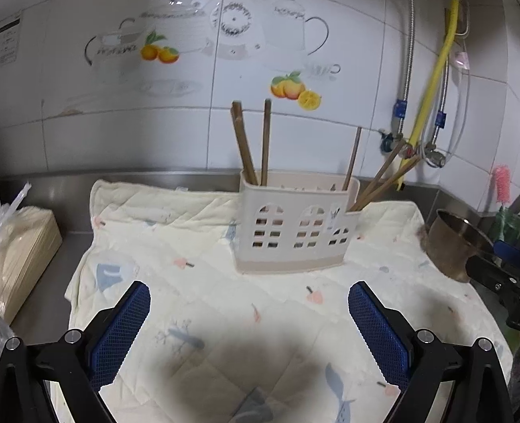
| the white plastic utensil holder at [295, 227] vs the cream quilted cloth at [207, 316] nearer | the cream quilted cloth |
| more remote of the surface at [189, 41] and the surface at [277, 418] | the surface at [189, 41] |
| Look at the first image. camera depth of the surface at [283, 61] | 37.3 centimeters |
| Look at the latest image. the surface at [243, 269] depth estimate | 37.2 centimeters |
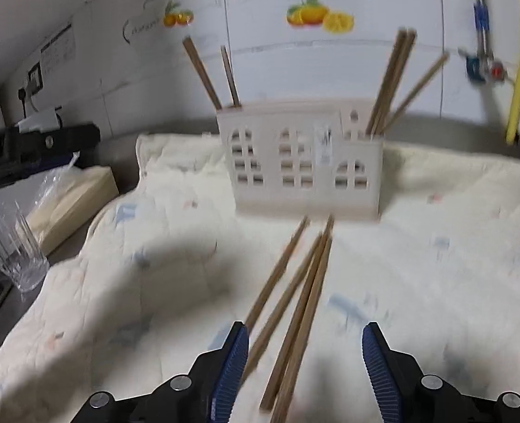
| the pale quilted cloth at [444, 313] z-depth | 19.4 centimeters |
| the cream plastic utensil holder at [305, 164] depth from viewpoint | 31.8 centimeters |
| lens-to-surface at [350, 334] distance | 20.0 centimeters |
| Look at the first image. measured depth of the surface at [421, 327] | 28.8 centimeters |
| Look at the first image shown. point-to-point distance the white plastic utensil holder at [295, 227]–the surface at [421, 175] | 47.2 centimeters |
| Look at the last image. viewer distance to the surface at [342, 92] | 40.4 centimeters |
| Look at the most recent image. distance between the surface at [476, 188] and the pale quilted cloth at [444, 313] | 25.4 centimeters |
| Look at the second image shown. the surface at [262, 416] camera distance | 15.3 centimeters |
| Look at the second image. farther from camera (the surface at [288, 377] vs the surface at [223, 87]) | the surface at [223, 87] |
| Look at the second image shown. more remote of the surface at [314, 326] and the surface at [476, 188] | the surface at [476, 188] |
